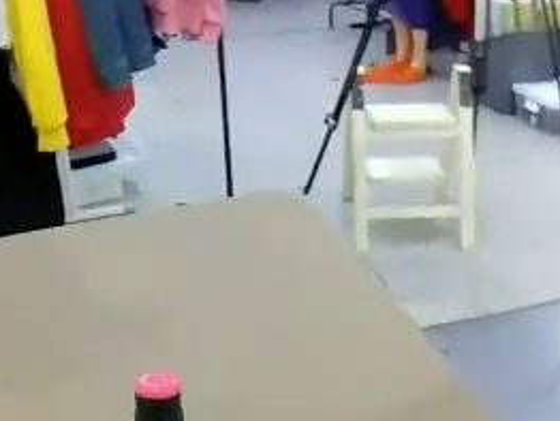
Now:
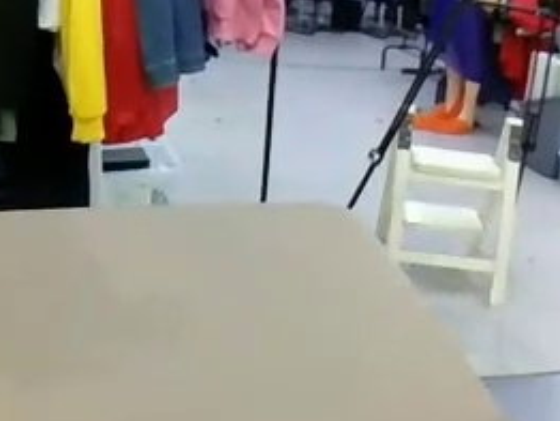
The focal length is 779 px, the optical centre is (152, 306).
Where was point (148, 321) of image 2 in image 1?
[131, 326]
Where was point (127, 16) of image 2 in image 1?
[73, 24]
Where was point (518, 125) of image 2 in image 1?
[466, 71]
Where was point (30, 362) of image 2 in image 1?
[34, 377]
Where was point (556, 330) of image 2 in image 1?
[530, 263]
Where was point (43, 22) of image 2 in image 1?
out of view
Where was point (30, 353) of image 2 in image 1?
[33, 369]
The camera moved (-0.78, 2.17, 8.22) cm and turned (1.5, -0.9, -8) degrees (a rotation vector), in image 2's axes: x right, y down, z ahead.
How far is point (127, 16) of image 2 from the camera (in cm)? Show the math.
Same point in image 1: (73, 24)
Lens distortion: too large to triangulate
Estimated depth ≈ 164.9 cm
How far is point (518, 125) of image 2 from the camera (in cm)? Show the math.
Same point in image 1: (466, 71)
Lens distortion: too large to triangulate
Estimated depth ≈ 235.4 cm
